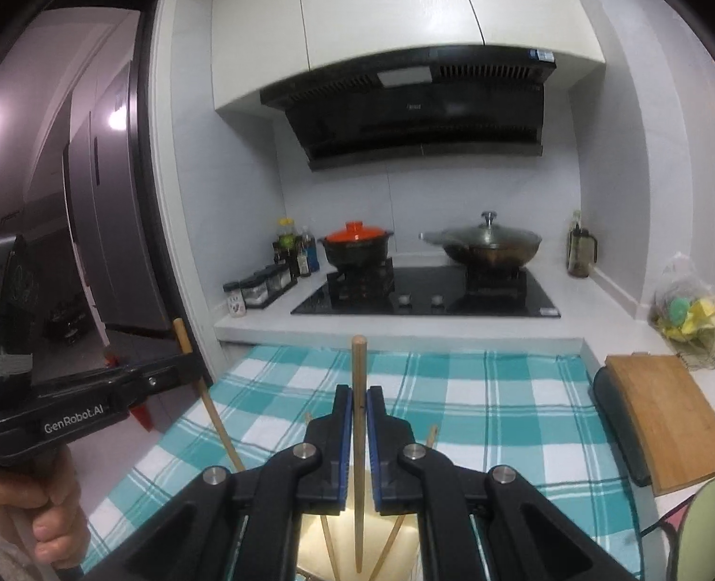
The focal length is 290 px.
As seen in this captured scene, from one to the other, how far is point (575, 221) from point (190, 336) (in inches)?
54.33

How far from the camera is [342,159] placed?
39.78 inches

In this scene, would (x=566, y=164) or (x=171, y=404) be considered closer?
(x=566, y=164)

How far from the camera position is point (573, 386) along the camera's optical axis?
1.443ft

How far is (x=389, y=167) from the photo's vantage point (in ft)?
3.459

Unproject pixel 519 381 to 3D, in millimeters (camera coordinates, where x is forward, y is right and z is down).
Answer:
(492, 321, 174)

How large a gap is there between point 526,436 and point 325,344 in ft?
1.652

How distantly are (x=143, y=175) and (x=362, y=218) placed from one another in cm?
83.3

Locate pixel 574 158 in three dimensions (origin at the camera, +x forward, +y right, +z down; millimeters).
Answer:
(792, 812, -524)

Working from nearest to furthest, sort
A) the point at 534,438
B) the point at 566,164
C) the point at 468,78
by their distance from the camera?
1. the point at 534,438
2. the point at 468,78
3. the point at 566,164

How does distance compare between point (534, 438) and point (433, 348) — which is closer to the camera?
point (534, 438)

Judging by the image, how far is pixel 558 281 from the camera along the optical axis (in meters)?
0.799

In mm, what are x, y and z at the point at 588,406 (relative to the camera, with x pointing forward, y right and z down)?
(381, 432, 202)

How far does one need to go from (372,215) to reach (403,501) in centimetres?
114.3

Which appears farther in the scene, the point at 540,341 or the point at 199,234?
the point at 199,234

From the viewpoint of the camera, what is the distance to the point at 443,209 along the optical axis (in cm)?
105.3

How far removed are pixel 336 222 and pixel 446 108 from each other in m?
0.647

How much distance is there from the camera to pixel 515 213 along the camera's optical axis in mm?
959

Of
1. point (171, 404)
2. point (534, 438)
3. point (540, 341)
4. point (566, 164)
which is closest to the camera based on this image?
point (534, 438)

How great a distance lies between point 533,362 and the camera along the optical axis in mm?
530

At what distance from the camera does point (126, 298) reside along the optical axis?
0.902 m

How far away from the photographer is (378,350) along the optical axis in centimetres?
67.0

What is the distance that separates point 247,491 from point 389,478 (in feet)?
0.134
